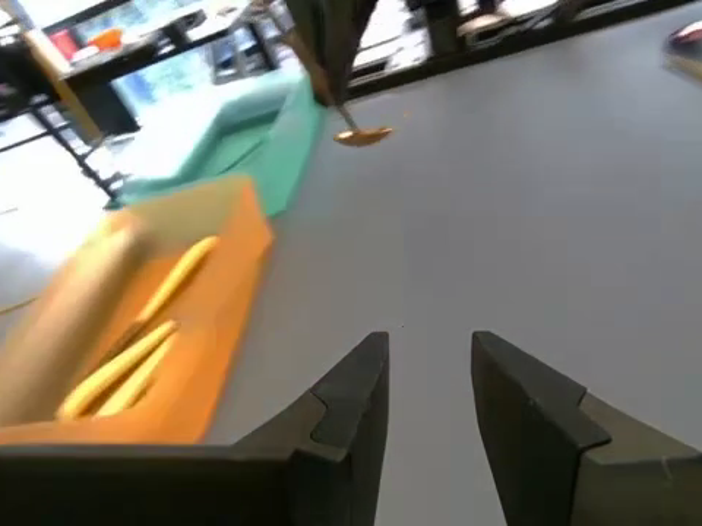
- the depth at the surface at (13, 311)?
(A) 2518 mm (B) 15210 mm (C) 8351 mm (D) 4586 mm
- A
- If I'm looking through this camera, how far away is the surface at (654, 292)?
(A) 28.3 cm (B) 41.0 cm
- A
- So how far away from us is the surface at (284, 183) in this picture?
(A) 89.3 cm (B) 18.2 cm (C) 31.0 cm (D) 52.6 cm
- D
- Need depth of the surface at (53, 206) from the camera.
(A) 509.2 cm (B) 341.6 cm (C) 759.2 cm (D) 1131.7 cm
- B
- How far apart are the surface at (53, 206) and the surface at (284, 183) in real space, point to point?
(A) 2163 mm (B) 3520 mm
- B
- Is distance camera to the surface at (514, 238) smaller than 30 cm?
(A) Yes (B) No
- B
